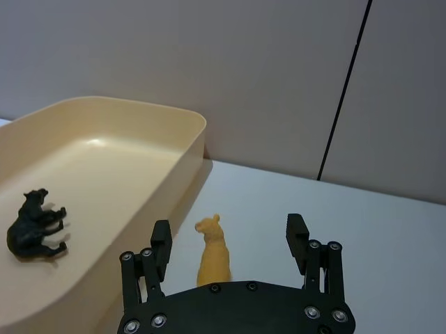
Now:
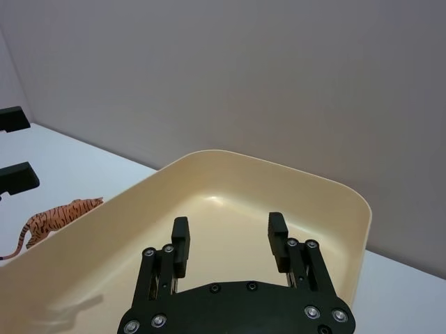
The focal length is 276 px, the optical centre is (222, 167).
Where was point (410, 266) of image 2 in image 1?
[246, 166]
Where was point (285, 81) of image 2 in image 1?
[132, 28]
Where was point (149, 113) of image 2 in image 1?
[20, 69]
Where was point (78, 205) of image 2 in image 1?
out of view
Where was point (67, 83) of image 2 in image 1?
out of view
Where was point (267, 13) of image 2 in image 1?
out of view
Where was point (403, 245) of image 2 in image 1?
[239, 151]
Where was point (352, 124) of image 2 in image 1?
[185, 60]
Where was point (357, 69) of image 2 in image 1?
[178, 16]
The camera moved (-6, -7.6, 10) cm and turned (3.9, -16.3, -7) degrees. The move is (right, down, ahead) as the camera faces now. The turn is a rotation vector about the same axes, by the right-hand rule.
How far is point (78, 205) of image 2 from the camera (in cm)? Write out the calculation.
Match in image 1: out of view, so can't triangulate
Depth: about 34.0 cm
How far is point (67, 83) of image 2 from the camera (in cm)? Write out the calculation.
Match in image 1: out of view, so can't triangulate
Depth: about 54.9 cm
